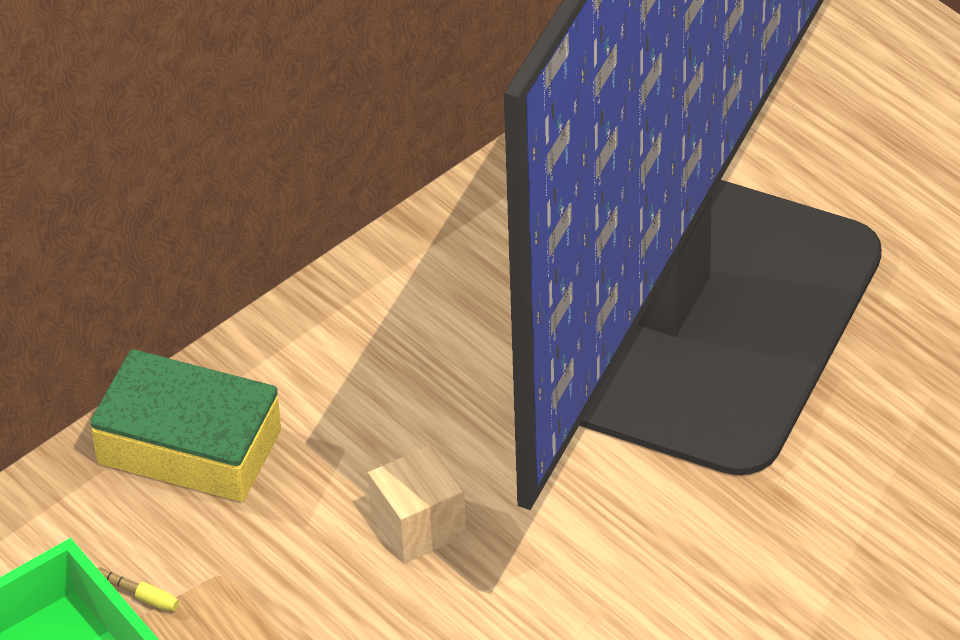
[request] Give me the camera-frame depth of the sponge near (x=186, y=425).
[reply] about 2.34 m
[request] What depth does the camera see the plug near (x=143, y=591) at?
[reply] about 2.30 m
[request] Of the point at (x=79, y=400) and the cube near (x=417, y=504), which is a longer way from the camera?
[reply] the point at (x=79, y=400)
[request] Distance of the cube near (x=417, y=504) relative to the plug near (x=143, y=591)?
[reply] about 0.17 m
